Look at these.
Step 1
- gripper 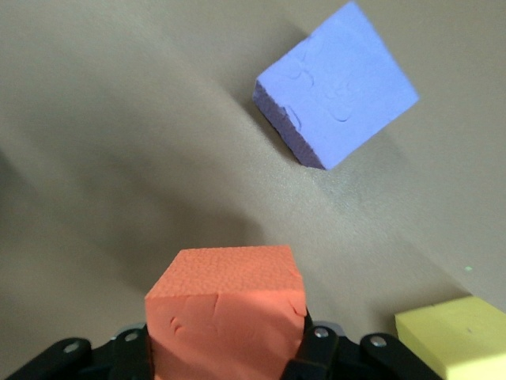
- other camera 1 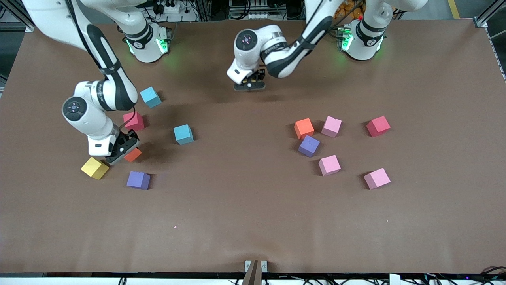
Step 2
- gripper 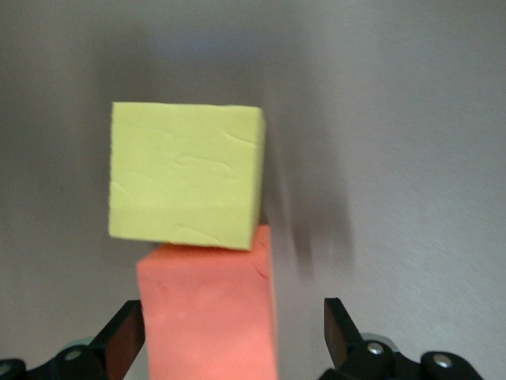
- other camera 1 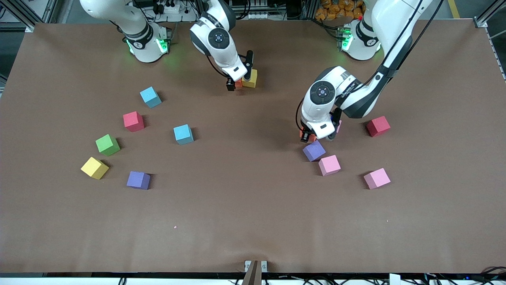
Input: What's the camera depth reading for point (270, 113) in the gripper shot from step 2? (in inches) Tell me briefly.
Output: Point (270, 113) in the gripper shot from step 2 sits about 7.1 in away.
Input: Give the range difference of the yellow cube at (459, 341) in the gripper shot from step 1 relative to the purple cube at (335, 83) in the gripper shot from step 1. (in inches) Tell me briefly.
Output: About 1.5 in further away.
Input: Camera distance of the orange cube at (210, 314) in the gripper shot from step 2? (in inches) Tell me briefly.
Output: 5.2 in from the camera.
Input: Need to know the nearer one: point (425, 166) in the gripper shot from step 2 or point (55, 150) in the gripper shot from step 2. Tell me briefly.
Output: That's point (425, 166) in the gripper shot from step 2.
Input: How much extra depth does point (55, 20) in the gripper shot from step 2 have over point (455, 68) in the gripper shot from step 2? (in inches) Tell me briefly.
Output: by 1.9 in
